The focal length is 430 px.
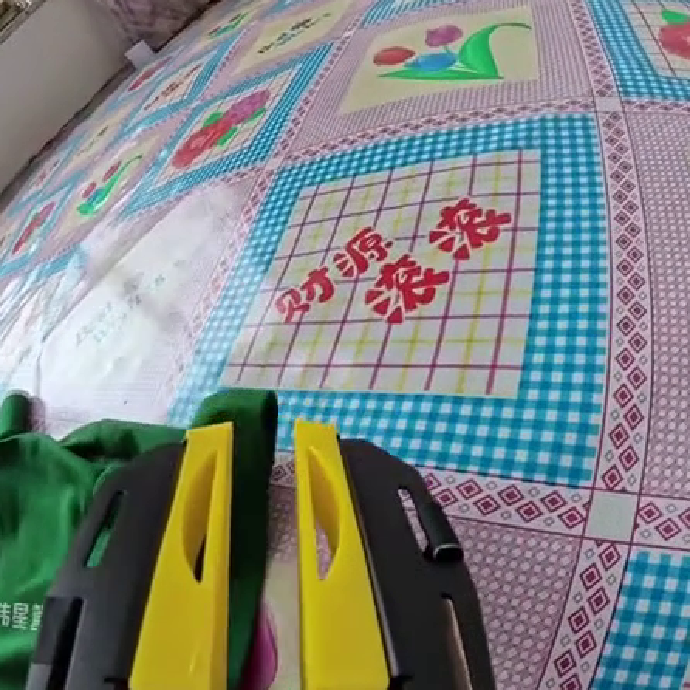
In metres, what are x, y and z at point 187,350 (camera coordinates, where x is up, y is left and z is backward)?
(-0.002, 0.124, -0.331)

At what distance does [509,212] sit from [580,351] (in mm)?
107

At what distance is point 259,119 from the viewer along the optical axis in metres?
0.500

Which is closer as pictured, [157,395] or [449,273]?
[449,273]

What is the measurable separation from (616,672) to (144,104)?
1.102m

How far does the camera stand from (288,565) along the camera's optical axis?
0.686 feet

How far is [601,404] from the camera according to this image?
191 millimetres

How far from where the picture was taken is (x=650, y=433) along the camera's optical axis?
0.579 feet

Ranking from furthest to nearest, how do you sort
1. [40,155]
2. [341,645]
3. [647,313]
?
[40,155]
[647,313]
[341,645]

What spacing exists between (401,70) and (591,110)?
210 millimetres

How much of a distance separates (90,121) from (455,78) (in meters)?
1.144

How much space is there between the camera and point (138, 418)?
12.55 inches

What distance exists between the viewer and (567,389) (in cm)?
20.2

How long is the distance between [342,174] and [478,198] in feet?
0.414

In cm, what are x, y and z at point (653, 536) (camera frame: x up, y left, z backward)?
(-7.3, -13.9, -15.3)

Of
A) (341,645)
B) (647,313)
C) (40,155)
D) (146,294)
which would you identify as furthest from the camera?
(40,155)

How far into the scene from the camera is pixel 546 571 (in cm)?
16.4

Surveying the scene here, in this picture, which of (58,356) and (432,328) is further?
(58,356)

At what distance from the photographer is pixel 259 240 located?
0.364m

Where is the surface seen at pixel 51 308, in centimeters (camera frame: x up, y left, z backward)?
(6.8, 40.1, -51.8)

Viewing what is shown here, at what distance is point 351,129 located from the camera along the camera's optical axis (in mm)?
395

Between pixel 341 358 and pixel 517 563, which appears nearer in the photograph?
pixel 517 563
